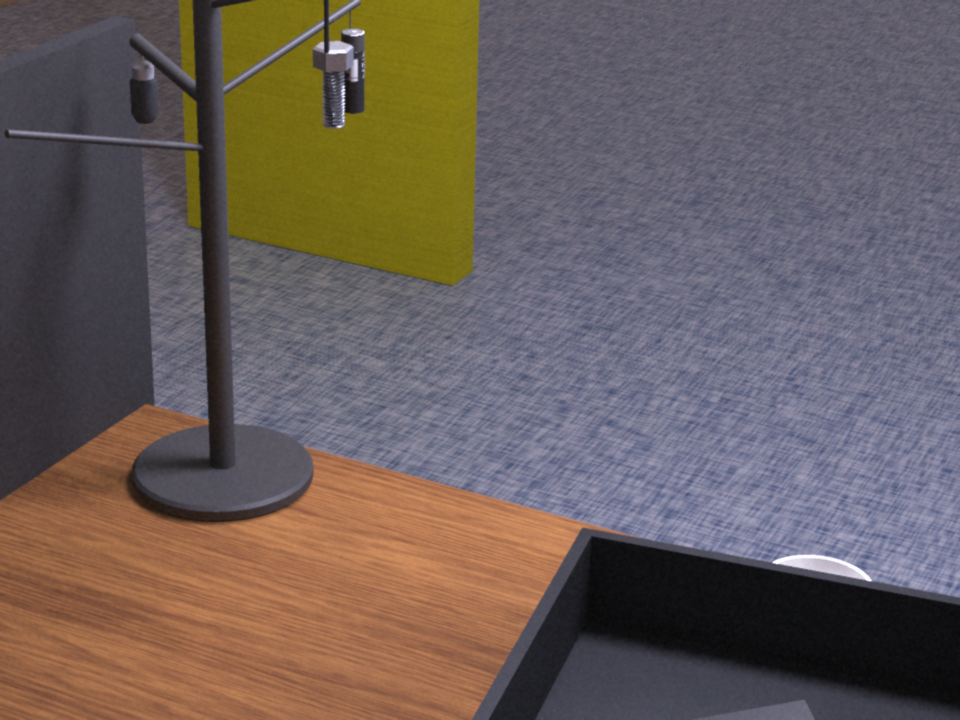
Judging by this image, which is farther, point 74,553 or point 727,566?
point 74,553

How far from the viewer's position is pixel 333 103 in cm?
142.0

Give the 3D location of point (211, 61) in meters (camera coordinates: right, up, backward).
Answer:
(-0.199, 0.222, -1.498)

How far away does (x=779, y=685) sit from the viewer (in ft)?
4.614

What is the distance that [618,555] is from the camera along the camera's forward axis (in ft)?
4.734

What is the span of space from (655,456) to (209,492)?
1.592m

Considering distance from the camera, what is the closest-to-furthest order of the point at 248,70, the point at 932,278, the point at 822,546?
the point at 248,70 < the point at 822,546 < the point at 932,278

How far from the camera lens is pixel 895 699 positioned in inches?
54.90

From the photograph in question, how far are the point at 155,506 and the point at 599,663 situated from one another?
0.400 m

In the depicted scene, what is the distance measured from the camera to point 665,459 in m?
3.118

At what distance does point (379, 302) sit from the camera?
3.632 m

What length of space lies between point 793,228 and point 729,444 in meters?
0.956

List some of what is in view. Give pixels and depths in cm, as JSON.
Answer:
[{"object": "battery", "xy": [354, 73], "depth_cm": 159.7}, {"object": "plug", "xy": [143, 93], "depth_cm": 157.1}]

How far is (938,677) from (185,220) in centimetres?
276.5

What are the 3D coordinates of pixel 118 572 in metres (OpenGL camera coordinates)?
(-0.273, -0.161, -1.525)

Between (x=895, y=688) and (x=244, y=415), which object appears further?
(x=244, y=415)

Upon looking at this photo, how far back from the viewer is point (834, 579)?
1398mm

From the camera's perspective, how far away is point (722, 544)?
289.0 centimetres
